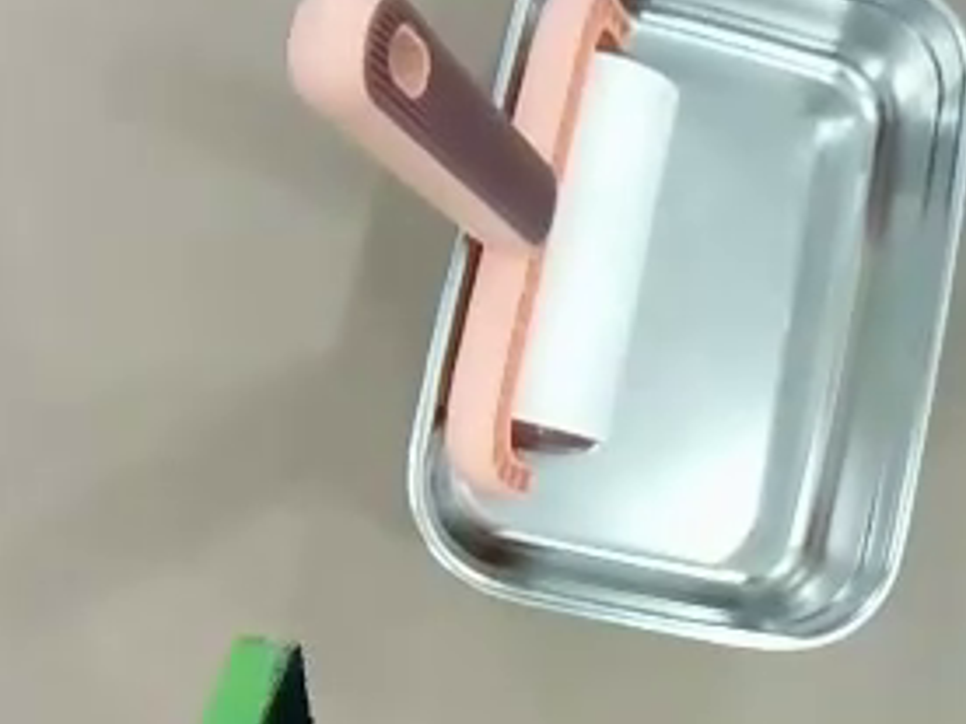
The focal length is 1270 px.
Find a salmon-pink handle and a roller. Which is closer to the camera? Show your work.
Salmon-pink handle: pixel (365, 61), depth ≈ 20.0 cm
Roller: pixel (547, 183), depth ≈ 29.4 cm
Depths: 20.0 < 29.4
Answer: salmon-pink handle
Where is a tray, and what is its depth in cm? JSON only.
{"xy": [740, 508], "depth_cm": 36.6}
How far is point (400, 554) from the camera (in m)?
0.347
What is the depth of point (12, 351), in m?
0.333
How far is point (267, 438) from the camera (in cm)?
34.4
